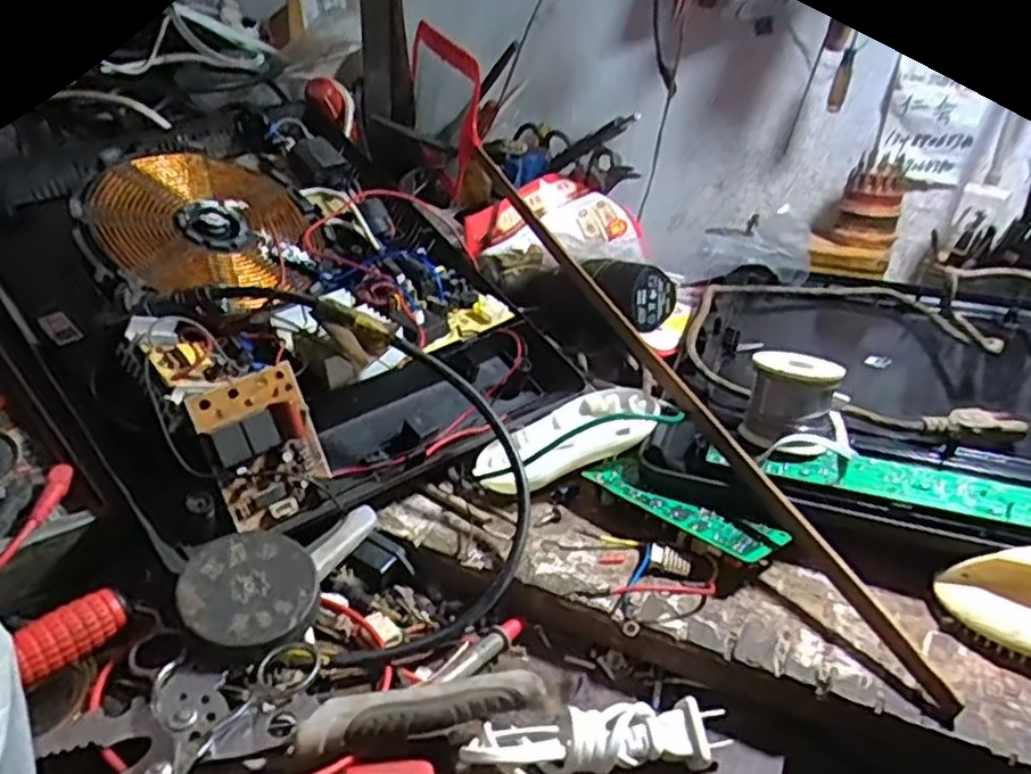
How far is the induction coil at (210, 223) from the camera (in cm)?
49.5
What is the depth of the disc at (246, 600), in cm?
33.3
